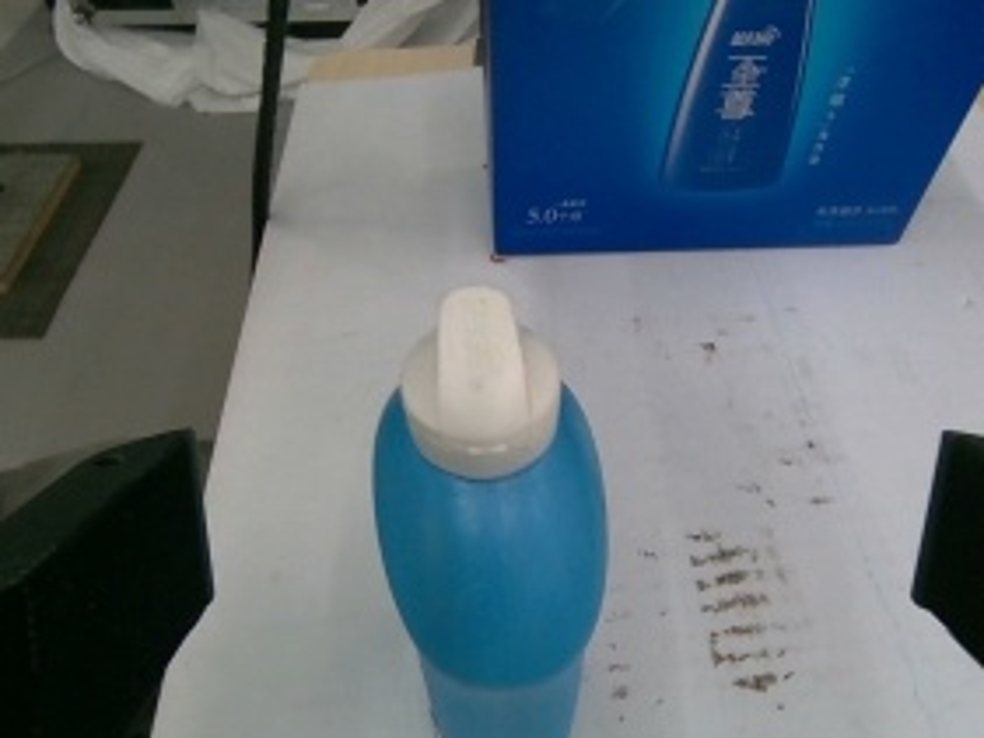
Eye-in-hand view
From the camera, how far is the blue box? Tell me briefly.
=> It's about 388 mm away.
From the camera, how far is the blue plastic bottle at (488, 480)? Tell me briefly.
=> It's about 157 mm away.
From the camera, how far is the white cap? Tell me briefly.
=> It's about 146 mm away.
What width must the gripper clear to close on the white cap? Tell me briefly.
=> 31 mm or so.
How far are the blue box at (716, 120) and the white cap at (481, 382) from each other? Tell me briefly.
=> roughly 306 mm
